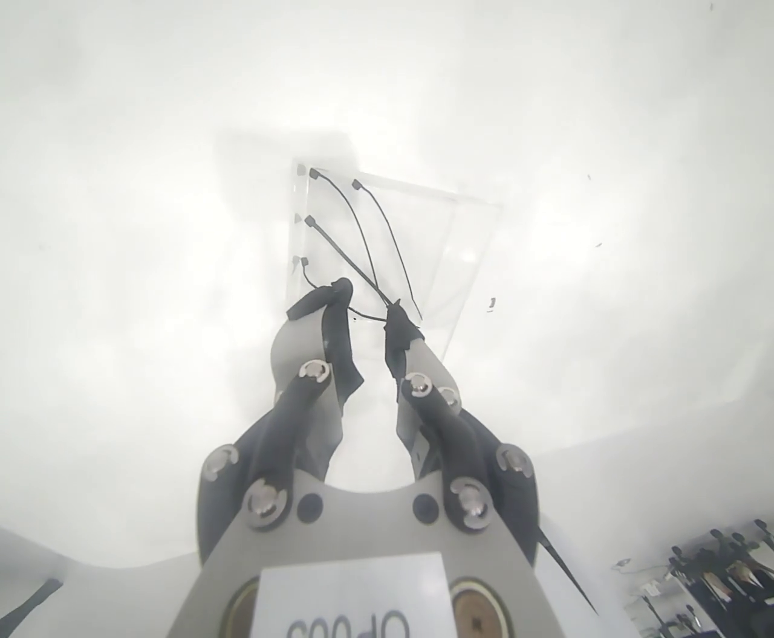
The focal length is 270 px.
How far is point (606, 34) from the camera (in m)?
0.131
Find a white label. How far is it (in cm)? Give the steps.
Location: (393, 597)
Opposite edges: (257, 595), (449, 595)
Size in the image = 449 − 257 = 192 px
Physical size ≈ 3.4 cm
Depth = focal length × physical size ÷ size in the image = 270 × 3.4 ÷ 192 = 4.8 cm
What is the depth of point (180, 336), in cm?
18.1
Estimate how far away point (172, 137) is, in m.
0.132
